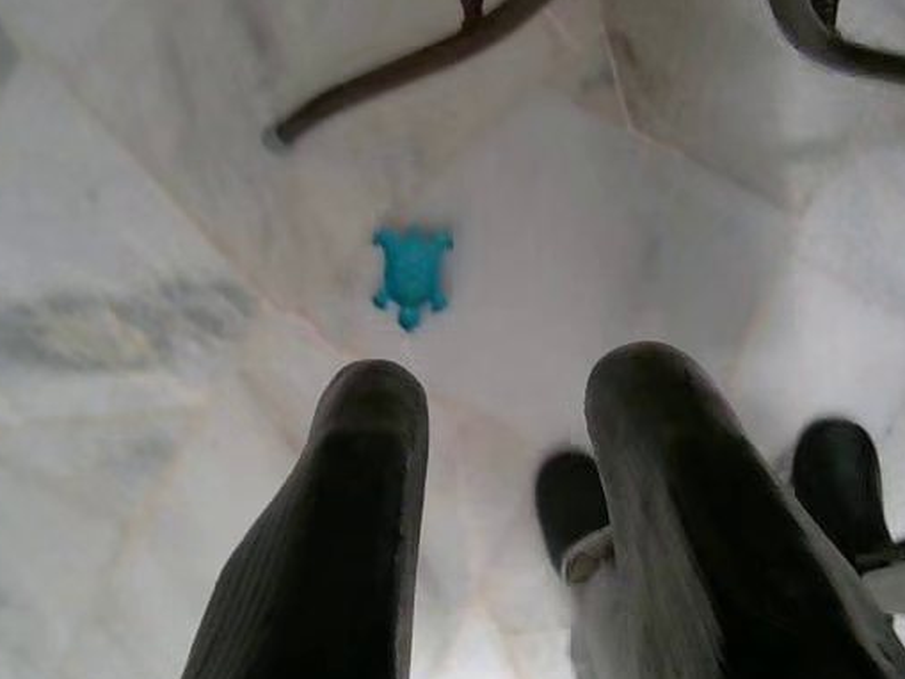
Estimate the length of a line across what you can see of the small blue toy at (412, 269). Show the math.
Actual size ≈ 9.7 cm
Opposite edges: (412, 224), (412, 331)
Size in the image = 331 - 224 = 107 px
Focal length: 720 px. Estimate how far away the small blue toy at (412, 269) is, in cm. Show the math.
Distance from the camera = focal length · actual size / size in the image = 720 · 9.7 / 107 = 65.3 cm
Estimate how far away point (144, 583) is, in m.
0.671
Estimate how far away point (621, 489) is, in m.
0.090
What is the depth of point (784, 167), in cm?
63.6
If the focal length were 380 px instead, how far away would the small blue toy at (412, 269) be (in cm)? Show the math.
Distance from the camera = focal length · actual size / size in the image = 380 · 9.7 / 107 = 34.4 cm
